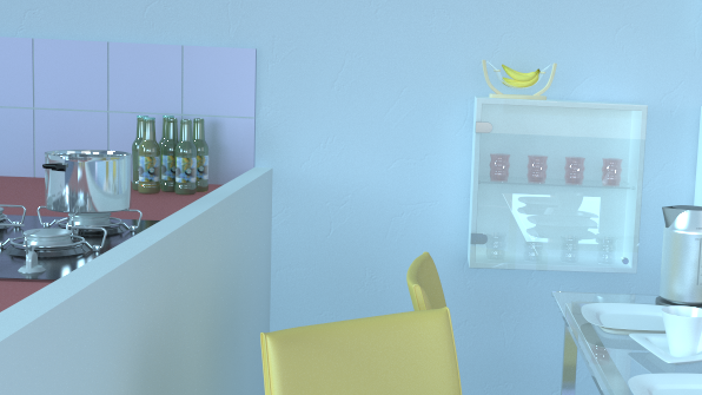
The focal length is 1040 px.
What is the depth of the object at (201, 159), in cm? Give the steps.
Edge pixels: (199, 118), (204, 191)
True size ≈ 18.9 cm
Size in pixels = √((204 - 199)² + (191 - 118)²) = 73 px
Depth = focal length × true size / size in pixels = 1040 × 18.9 / 73 = 269.3 cm
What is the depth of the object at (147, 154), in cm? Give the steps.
Edge pixels: (145, 115), (146, 193)
True size ≈ 19.5 cm
Size in pixels = √((146 - 145)² + (193 - 115)²) = 78 px
Depth = focal length × true size / size in pixels = 1040 × 19.5 / 78 = 260.0 cm
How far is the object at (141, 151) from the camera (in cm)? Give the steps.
Edge pixels: (144, 115), (144, 193)
True size ≈ 19.9 cm
Size in pixels = 193 - 115 = 78 px
Depth = focal length × true size / size in pixels = 1040 × 19.9 / 78 = 265.3 cm
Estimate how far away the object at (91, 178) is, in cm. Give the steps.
Edge pixels: (45, 182), (130, 182)
True size ≈ 16.4 cm
Size in pixels = 130 - 45 = 85 px
Depth = focal length × true size / size in pixels = 1040 × 16.4 / 85 = 200.7 cm
